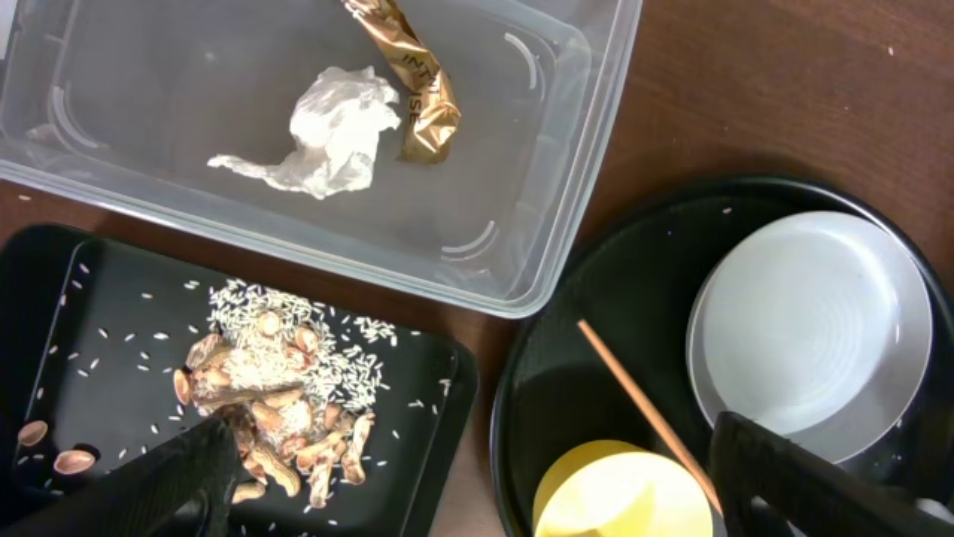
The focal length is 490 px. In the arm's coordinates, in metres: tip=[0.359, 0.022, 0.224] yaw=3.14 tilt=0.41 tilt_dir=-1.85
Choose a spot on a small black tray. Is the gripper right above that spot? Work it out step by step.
Small black tray: at (100, 409)
Going straight down, the gripper lands at: (434, 298)
Offset right in the image ≈ -0.214 m
Offset up in the image ≈ -0.070 m
Image right, in the arm's axes = (cos(yaw), sin(yaw)) = (cos(3.14), sin(3.14)) = (-1.000, 0.002)
Image up, in the arm's axes = (-sin(yaw), cos(yaw)) = (-0.002, -1.000)
Move = offset right * image right + offset up * image up = -0.214 * (-1.000, 0.002) + (-0.070) * (-0.002, -1.000) = (0.214, 0.070) m
New position = tip + move = (0.359, 0.022) + (0.214, 0.070) = (0.573, 0.092) m
Distance to move = sqrt(0.214^2 + 0.070^2) = 0.225 m
Lined up (within 0.02 m)? 0.225 >= 0.02, so no
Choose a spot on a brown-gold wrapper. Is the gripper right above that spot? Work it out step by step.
Brown-gold wrapper: at (433, 105)
Going straight down, the gripper lands at: (434, 298)
Offset right in the image ≈ -0.003 m
Offset up in the image ≈ 0.118 m
Image right, in the arm's axes = (cos(yaw), sin(yaw)) = (cos(3.14), sin(3.14)) = (-1.000, 0.002)
Image up, in the arm's axes = (-sin(yaw), cos(yaw)) = (-0.002, -1.000)
Move = offset right * image right + offset up * image up = -0.003 * (-1.000, 0.002) + 0.118 * (-0.002, -1.000) = (0.003, -0.118) m
New position = tip + move = (0.359, 0.022) + (0.003, -0.118) = (0.362, -0.096) m
Distance to move = sqrt(0.003^2 + (-0.118)^2) = 0.118 m
Lined up (within 0.02 m)? 0.118 >= 0.02, so no
